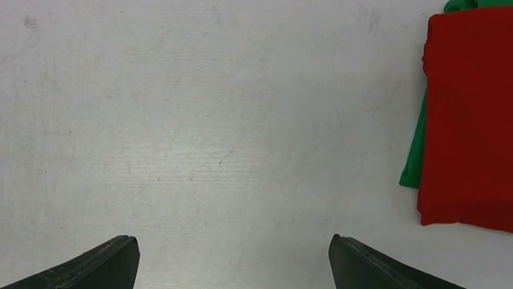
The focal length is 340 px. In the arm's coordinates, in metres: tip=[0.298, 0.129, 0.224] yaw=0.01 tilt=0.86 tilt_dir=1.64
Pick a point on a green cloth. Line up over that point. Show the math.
Green cloth: pixel (410, 175)
Spot straight below the gripper: (244, 211)
Gap right in the picture ≈ 0.172 m
Gap up in the picture ≈ 0.038 m
Picture right, in the arm's axes = (cos(yaw), sin(yaw)) = (cos(0.01), sin(0.01)) = (1.000, 0.010)
Picture up, in the arm's axes = (-sin(yaw), cos(yaw)) = (-0.010, 1.000)
Move = gap right × picture right + gap up × picture up = 0.172 × (1.000, 0.010) + 0.038 × (-0.010, 1.000) = (0.172, 0.040) m
New position = tip + move = (0.298, 0.129) + (0.172, 0.040) = (0.470, 0.169) m
Distance to move = √(0.172² + 0.040²) = 0.177 m
Lined up before moving (within 0.02 m)? 0.177 ≥ 0.02, so no
